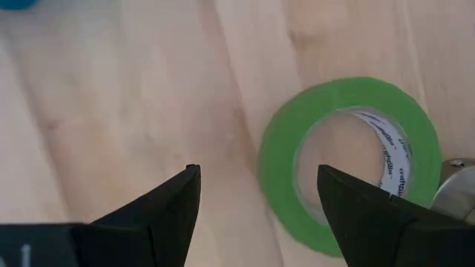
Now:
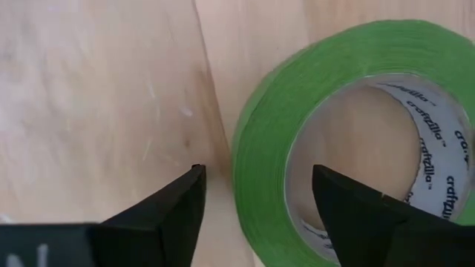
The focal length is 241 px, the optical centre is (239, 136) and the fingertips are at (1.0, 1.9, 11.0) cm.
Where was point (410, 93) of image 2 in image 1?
[369, 117]
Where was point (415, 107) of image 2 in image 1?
[375, 125]
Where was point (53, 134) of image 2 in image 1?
[147, 153]
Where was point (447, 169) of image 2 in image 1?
[399, 164]
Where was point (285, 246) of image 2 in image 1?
[296, 214]
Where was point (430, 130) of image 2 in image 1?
[386, 139]
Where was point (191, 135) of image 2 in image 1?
[232, 151]
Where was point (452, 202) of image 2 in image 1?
[403, 185]
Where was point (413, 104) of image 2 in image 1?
[373, 123]
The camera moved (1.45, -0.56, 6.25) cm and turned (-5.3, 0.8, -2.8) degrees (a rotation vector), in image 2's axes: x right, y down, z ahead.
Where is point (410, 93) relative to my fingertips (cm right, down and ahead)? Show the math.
Same point in image 1: (369, 117)
Lens distortion: small
With the camera's turn undone = (369, 117) rotated by (5.3, -0.8, 2.8) degrees = (367, 101)
Disparity in x = 367 - 410 = -43 px
Pixels from centre = 367 - 239 = 128 px
Depth = (focal length × move right - pixels from centre × move ahead) / disparity = (241 × 1.45 - 128 × 6.25) / (-43) = (349.45 - 800) / (-43) = -450.55 / (-43) = 10.5 cm
Right of the camera ≈ 7.6 cm
Down from the camera ≈ -1.9 cm
From the fingertips = (right, down, depth) - fingertips = (7.6, -1.9, 10.5) - (1.0, 1.9, 11.0) = (6.6, -3.8, -0.5) cm
Would the fingertips close on that exact spot? no
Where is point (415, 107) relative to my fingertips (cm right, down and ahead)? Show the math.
Same point in image 1: (375, 125)
Lens distortion: small
With the camera's turn undone = (375, 125) rotated by (5.3, -0.8, 2.8) degrees = (372, 109)
Disparity in x = 372 - 415 = -43 px
Pixels from centre = 372 - 239 = 133 px
Depth = (focal length × move right - pixels from centre × move ahead) / disparity = (241 × 1.45 - 133 × 6.25) / (-43) = (349.45 - 831.25) / (-43) = -481.8 / (-43) = 11.2 cm
Right of the camera = (x - centre x) × depth / focal length = (415 - 239) × 11.2 / 241 = 8.2 cm
Down from the camera = (y - centre y) × depth / focal length = (107 - 136) × 11.2 / 241 = -1.3 cm
From the fingertips = (right, down, depth) - fingertips = (8.2, -1.3, 11.2) - (1.0, 1.9, 11.0) = (7.2, -3.2, 0.2) cm
Would the fingertips close on that exact spot? no
